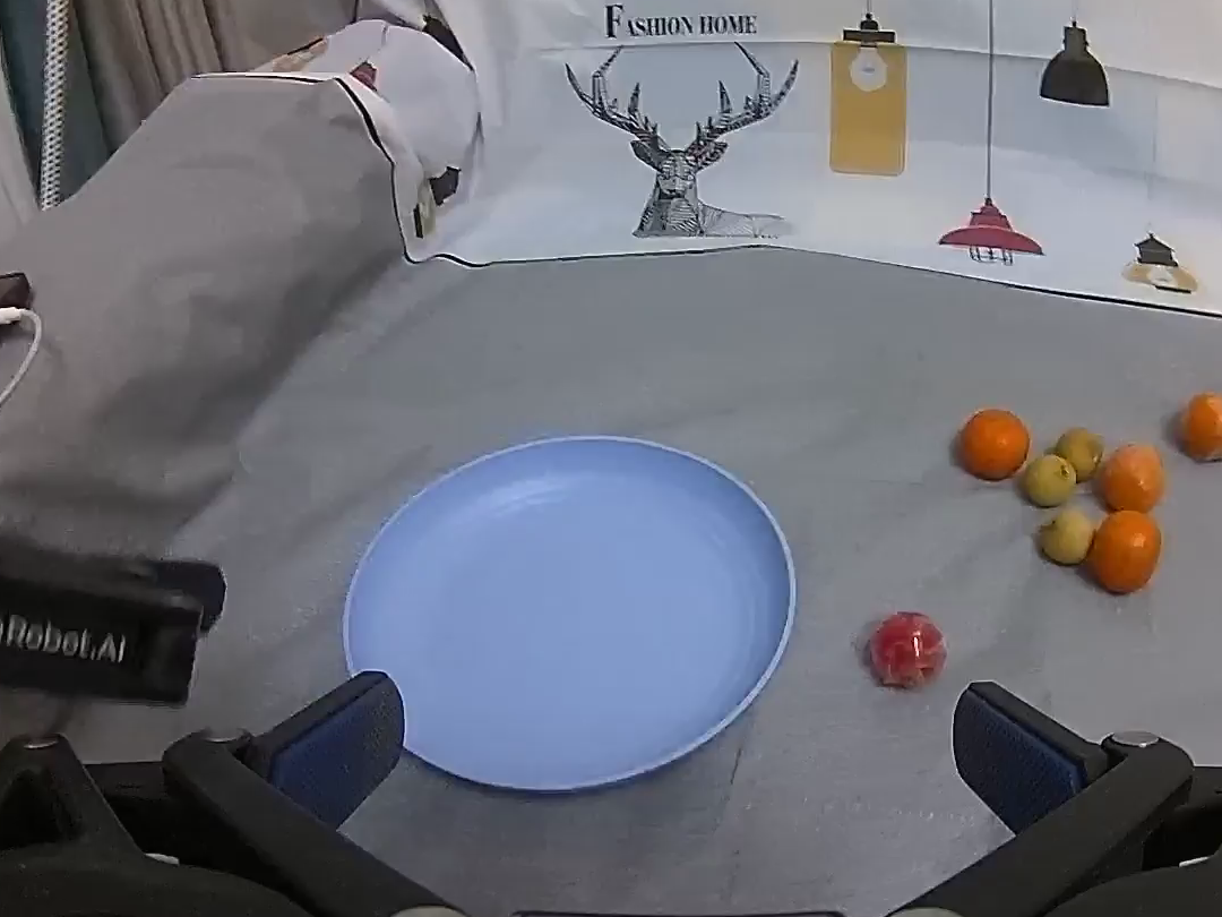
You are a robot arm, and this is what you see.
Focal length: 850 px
Prompt: the red fruit at <905, 654> how wide
I need it in meters.
Response: Roughly 0.032 m

Prompt: Check whether the width of the round blue plate at <573, 608> is under 0.4 m. Answer yes or no.
Response: Yes

Prompt: For the red fruit at <905, 654> and the round blue plate at <573, 608>, whose distance to the camera is larger?
Response: The round blue plate

